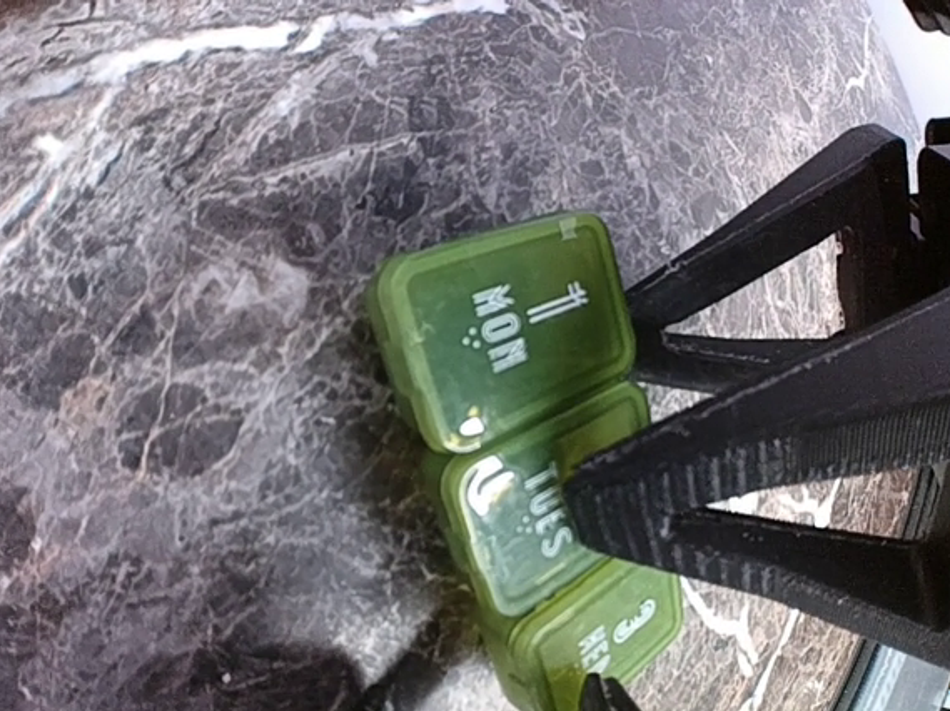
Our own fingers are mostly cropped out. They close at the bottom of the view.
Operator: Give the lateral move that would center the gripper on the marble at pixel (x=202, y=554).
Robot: Left by 0.046 m.
